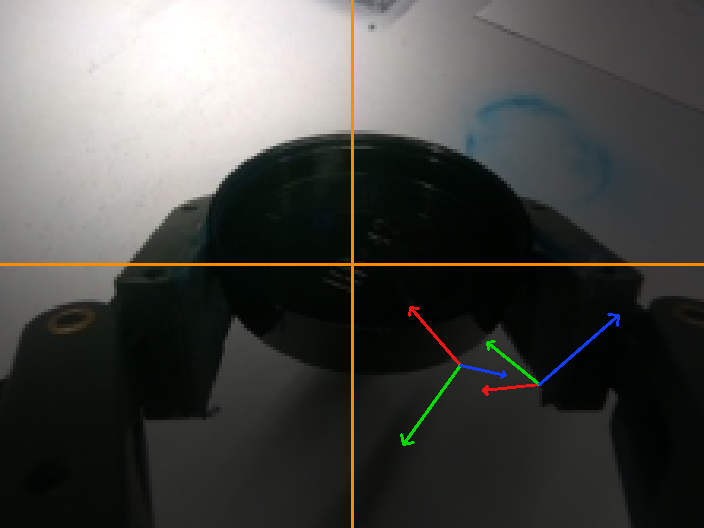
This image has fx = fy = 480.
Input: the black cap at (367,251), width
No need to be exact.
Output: 2 inches
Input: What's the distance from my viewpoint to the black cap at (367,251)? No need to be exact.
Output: 4 inches
